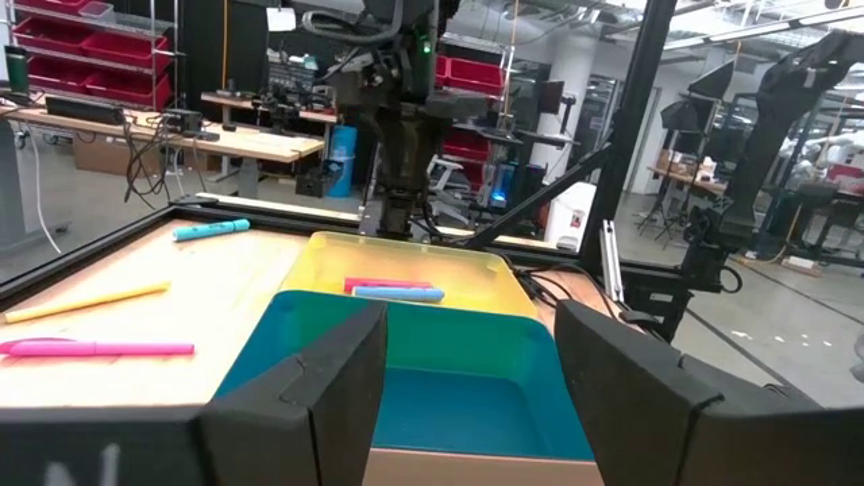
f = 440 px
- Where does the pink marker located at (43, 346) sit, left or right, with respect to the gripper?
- left
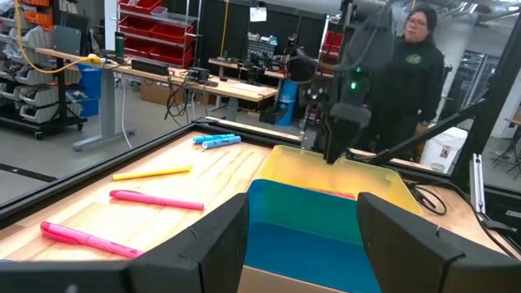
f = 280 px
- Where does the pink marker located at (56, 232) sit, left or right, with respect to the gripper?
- left
